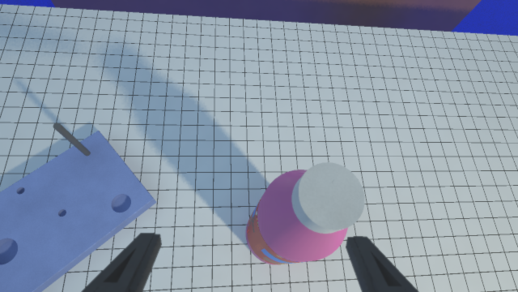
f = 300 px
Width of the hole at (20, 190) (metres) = 0.006 meters
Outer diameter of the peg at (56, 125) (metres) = 0.005 meters
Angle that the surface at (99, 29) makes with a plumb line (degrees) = 90°
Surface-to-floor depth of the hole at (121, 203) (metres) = 0.006 meters
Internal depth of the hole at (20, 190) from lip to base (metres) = 0.005 meters
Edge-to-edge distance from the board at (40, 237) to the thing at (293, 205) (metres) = 0.081 meters
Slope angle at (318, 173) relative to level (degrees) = 0°
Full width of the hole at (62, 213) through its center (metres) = 0.006 meters
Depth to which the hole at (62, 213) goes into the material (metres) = 0.004 meters
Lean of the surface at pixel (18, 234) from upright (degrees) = 90°
